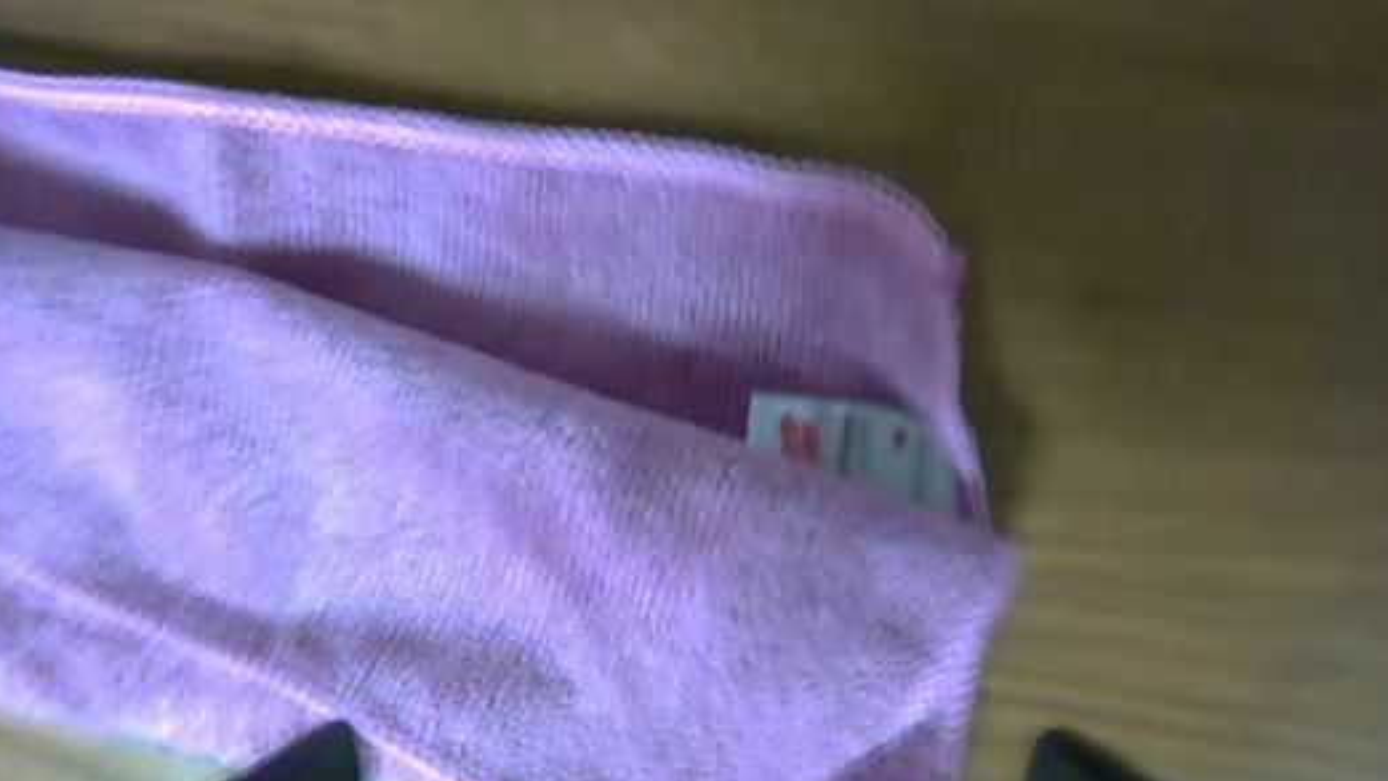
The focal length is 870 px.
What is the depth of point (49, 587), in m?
0.16
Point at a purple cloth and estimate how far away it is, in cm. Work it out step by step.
Pixel: (307, 363)
Edge pixels: (376, 768), (450, 122)
Apparent size = √((450 - 376)² + (768 - 122)²) = 650 px
Real size ≈ 11.7 cm
Depth = focal length × real size / apparent size = 870 × 11.7 / 650 = 15.7 cm
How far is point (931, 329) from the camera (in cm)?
14.0
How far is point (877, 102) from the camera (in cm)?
14.2
